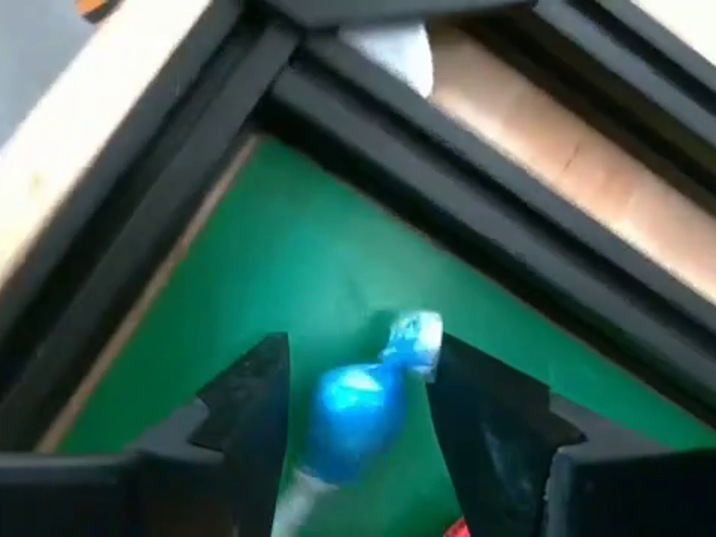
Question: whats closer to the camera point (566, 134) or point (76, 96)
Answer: point (76, 96)

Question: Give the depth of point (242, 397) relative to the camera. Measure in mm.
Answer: 72

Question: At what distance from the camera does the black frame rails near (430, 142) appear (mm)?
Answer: 112

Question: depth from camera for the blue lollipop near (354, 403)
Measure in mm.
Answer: 100

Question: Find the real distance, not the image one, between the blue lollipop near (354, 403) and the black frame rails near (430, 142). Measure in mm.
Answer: 60

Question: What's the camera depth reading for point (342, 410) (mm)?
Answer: 100

